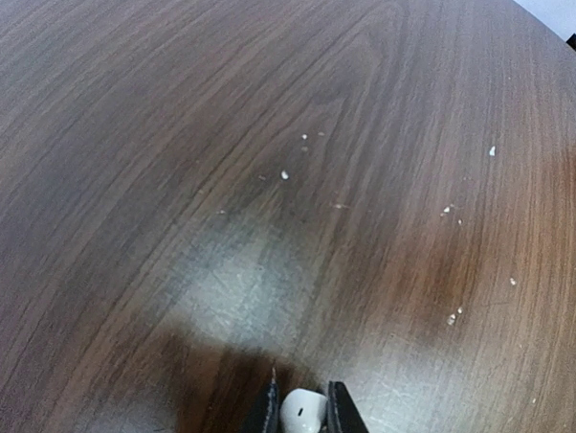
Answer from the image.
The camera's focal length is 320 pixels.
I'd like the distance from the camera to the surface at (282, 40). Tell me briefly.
The range from the camera to the surface at (282, 40) is 16.3 centimeters.
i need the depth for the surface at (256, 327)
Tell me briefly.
Along the camera's viewing axis, the surface at (256, 327) is 10.4 centimeters out.
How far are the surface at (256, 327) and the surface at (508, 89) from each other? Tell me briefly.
Measured in 3D, the distance from the surface at (256, 327) to the surface at (508, 89) is 23.8 centimeters.
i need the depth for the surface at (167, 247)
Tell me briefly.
From the viewpoint of this photo, the surface at (167, 247) is 11.0 centimeters away.
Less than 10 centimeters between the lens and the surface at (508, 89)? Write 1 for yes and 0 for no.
0
